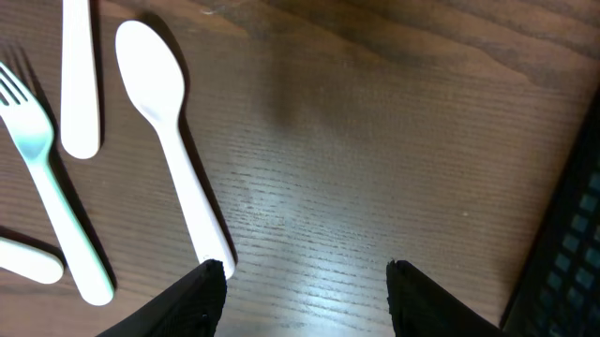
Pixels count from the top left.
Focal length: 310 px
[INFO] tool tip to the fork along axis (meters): 0.10
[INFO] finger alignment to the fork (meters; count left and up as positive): [+0.16, +0.02]
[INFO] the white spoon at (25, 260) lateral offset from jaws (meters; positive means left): +0.18
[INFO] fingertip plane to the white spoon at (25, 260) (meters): 0.08
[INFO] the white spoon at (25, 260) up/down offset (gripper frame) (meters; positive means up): -0.07
